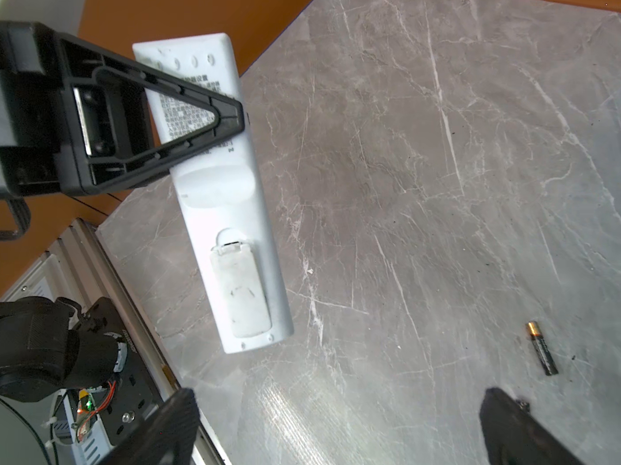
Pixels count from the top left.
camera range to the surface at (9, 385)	32.6 cm
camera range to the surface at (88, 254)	57.4 cm
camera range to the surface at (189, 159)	17.7 cm
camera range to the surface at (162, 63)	16.5 cm
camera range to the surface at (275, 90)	55.8 cm
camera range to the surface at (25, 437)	44.9 cm
